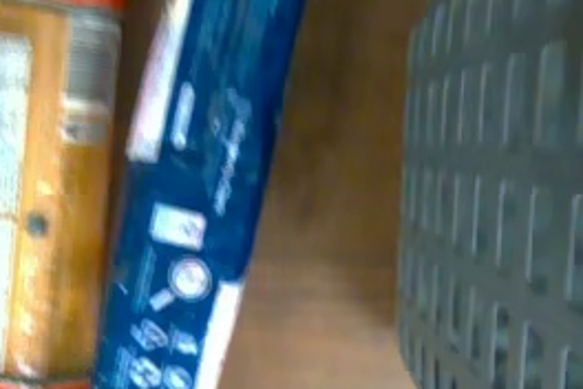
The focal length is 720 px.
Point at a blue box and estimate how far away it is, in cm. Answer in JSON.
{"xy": [221, 47], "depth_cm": 30.4}
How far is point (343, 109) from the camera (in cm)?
38.4
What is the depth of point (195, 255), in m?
0.317
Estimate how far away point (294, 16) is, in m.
0.311
